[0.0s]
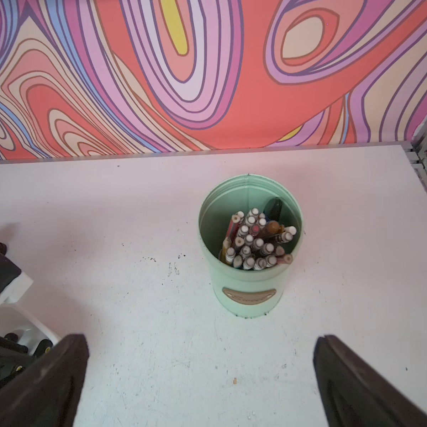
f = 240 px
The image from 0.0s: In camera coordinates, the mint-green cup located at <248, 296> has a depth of 10.1 inches.
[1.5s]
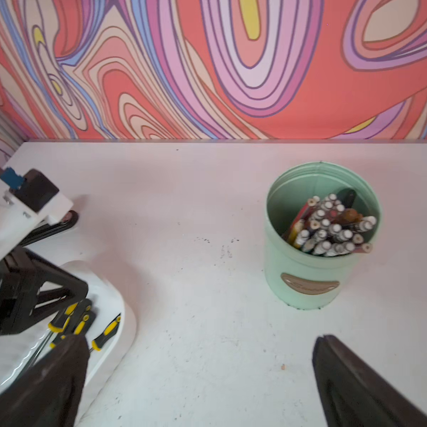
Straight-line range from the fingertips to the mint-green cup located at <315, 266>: 6.4 inches.
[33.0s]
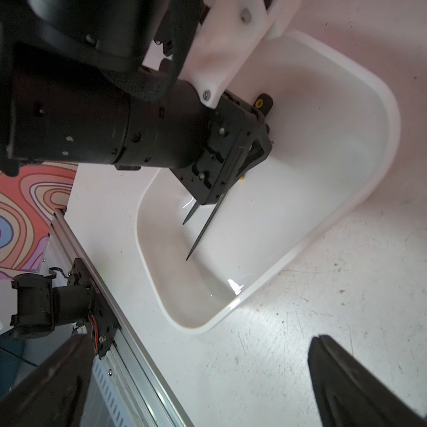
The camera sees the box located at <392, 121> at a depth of 5.3 inches.
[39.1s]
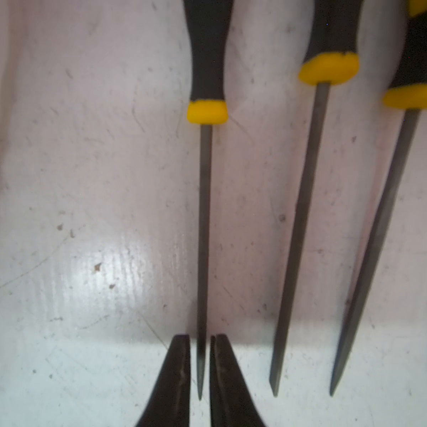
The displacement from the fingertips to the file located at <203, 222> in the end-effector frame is 0.0 inches left, 1.8 inches up and 0.7 inches forward.
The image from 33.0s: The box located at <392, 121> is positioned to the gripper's right.
